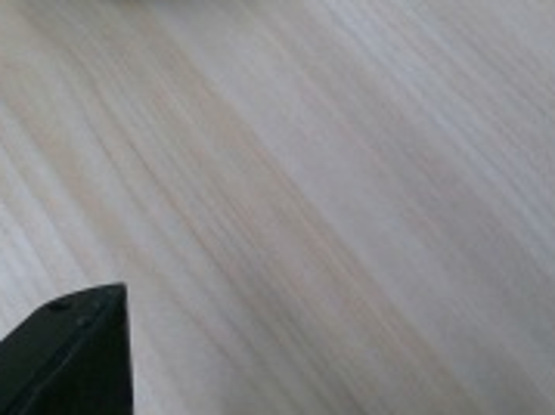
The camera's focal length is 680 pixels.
Where along the depth axis is pixel (57,270), counting from the camera?
A. 25 centimetres B. 15 centimetres C. 9 centimetres
Answer: B
Camera distance of pixel (277,391)?
A. 7 centimetres B. 13 centimetres
Answer: B
In this picture, how far from the camera is pixel (503,113)?
A. 49 centimetres B. 8 centimetres C. 14 centimetres D. 26 centimetres
Answer: C
Estimate the camera's range to pixel (500,57).
A. 39 centimetres B. 64 centimetres C. 24 centimetres D. 15 centimetres
Answer: D
